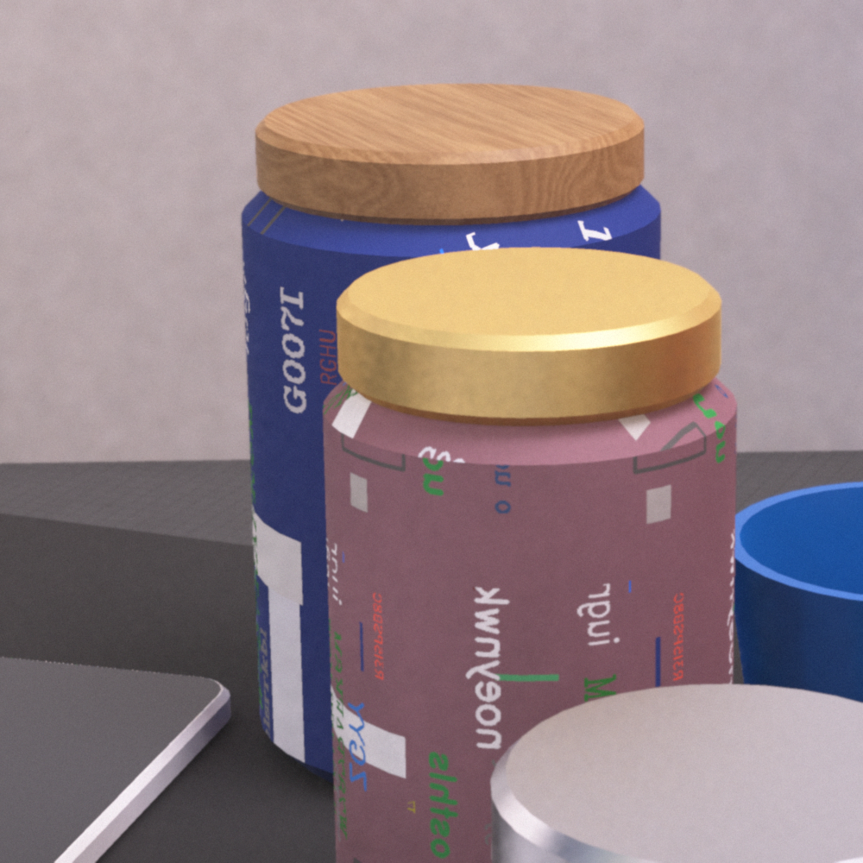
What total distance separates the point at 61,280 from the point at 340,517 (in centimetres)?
319.1

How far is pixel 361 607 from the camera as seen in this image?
47.5 centimetres

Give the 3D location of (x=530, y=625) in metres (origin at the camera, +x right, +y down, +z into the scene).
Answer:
(0.016, 0.031, 0.460)

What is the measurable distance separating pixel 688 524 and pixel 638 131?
0.146m

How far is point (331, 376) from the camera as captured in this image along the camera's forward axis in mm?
579

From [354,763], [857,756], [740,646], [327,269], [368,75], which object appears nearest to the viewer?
[857,756]

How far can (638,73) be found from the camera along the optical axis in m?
3.546

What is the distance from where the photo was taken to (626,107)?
23.88 inches

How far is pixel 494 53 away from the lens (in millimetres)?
3540

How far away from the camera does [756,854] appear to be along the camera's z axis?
346 mm

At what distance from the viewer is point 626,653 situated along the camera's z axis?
46.4cm

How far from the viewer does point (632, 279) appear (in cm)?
48.5

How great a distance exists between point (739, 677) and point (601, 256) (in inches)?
7.71

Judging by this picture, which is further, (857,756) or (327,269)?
(327,269)

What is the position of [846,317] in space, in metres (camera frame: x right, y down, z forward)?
(0.530, -0.146, 3.636)

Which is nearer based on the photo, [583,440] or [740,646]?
[583,440]

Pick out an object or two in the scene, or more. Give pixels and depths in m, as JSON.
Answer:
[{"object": "jar", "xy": [514, 520], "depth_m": 0.455}]

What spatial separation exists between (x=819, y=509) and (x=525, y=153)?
92 mm
